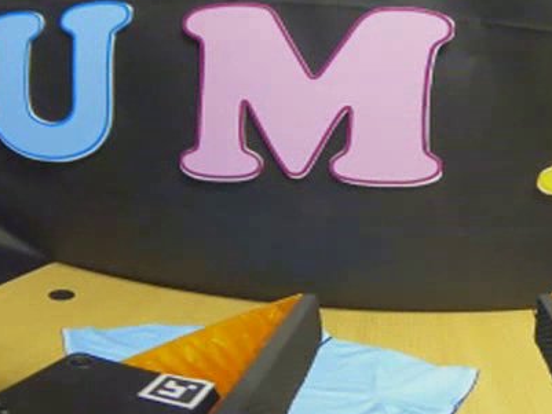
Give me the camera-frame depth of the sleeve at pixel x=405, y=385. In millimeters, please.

That's 518 mm.

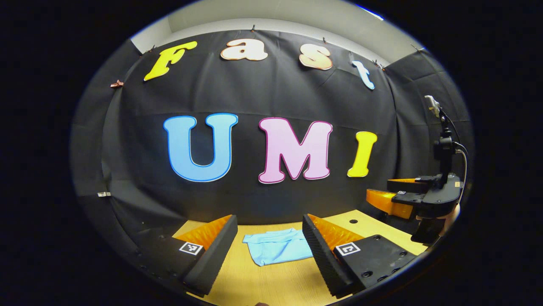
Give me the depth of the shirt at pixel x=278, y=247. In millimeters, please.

That's 459 mm.

